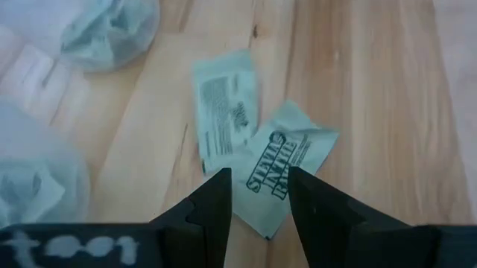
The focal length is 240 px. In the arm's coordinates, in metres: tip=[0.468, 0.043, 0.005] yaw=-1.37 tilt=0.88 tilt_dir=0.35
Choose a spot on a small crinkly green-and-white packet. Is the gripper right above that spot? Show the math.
Small crinkly green-and-white packet: at (224, 74)
Where the gripper would land: (263, 179)
Gap right in the image ≈ -0.019 m
Gap up in the image ≈ 0.064 m
Image right, in the arm's axes = (cos(yaw), sin(yaw)) = (cos(-1.37), sin(-1.37)) = (0.199, -0.980)
Image up, in the arm's axes = (-sin(yaw), cos(yaw)) = (0.980, 0.199)
Move = gap right × image right + gap up × image up = -0.019 × (0.199, -0.980) + 0.064 × (0.980, 0.199) = (0.059, 0.031) m
Goal = tip + move = (0.468, 0.043) + (0.059, 0.031) = (0.527, 0.074) m
Length of the move = √(0.059² + 0.031²) = 0.067 m
Lined up (within 0.02 m)? 0.067 ≥ 0.02, so no
